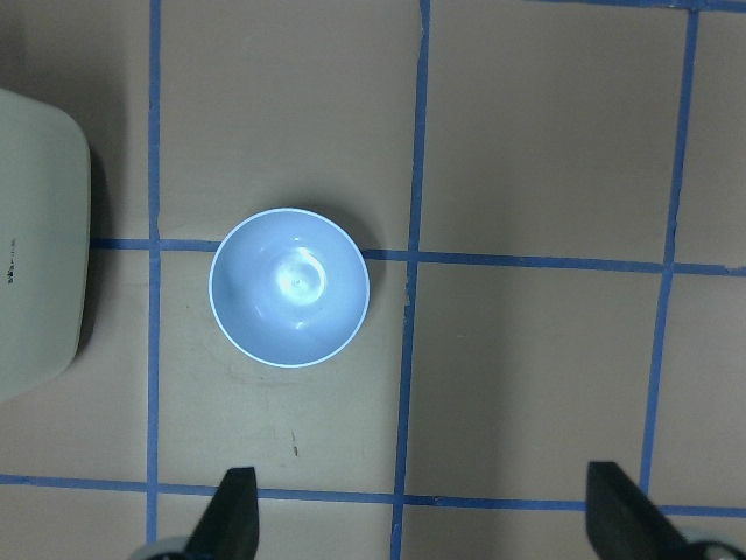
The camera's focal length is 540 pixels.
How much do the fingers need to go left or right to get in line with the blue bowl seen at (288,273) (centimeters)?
left: 9.7cm

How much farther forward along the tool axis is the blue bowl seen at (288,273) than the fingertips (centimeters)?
about 34.8cm

